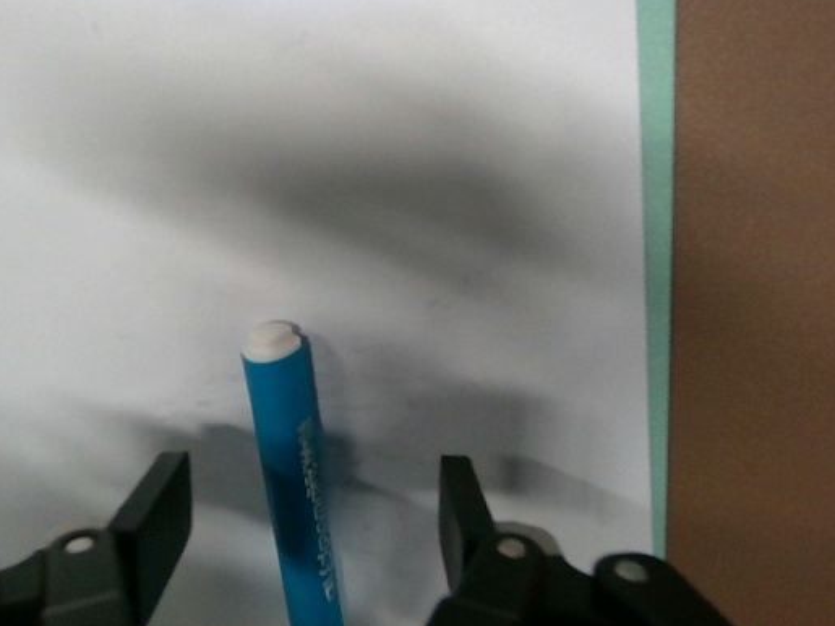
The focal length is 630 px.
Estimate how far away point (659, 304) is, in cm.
15.6
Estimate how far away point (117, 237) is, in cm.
16.4
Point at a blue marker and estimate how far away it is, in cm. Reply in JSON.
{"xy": [292, 466], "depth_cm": 16.1}
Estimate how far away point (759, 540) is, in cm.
17.1
